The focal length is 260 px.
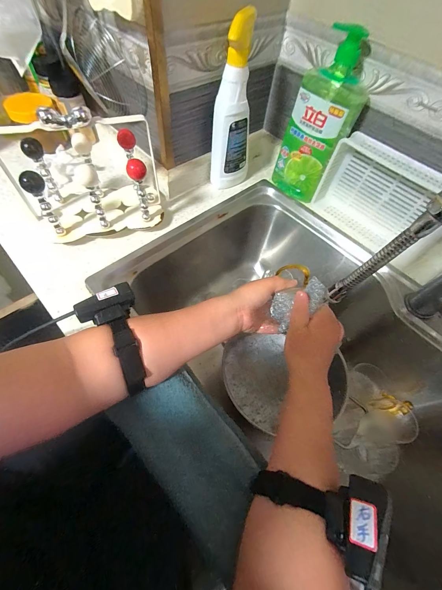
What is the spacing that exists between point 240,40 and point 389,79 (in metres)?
0.240

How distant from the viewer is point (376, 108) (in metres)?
0.439

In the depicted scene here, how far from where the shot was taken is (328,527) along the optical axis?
22.4 centimetres

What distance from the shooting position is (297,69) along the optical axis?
49.1 cm

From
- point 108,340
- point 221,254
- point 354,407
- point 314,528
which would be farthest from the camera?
point 221,254

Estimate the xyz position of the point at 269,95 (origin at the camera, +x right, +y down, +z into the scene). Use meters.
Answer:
(0.102, -0.423, 0.554)

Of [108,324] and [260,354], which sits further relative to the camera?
[260,354]

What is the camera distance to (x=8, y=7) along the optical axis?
338 millimetres

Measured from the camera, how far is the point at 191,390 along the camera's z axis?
34.1cm

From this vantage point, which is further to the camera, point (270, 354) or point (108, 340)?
point (270, 354)

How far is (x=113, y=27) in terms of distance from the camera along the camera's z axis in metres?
0.379

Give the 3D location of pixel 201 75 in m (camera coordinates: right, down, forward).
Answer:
(-0.031, -0.357, 0.425)

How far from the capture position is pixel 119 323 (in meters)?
0.307

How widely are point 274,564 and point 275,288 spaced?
292 millimetres

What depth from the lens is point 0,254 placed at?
61.4 centimetres

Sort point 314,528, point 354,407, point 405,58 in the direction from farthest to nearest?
1. point 354,407
2. point 405,58
3. point 314,528

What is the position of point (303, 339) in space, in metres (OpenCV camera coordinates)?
(0.106, 0.057, 0.335)

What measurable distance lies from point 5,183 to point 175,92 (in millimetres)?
376

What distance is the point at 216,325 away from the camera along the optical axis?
34.8 centimetres

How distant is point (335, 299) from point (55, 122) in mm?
421

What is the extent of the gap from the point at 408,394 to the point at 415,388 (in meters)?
0.018

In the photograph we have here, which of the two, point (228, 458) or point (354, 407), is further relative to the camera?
point (354, 407)

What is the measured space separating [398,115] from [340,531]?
56.3 centimetres
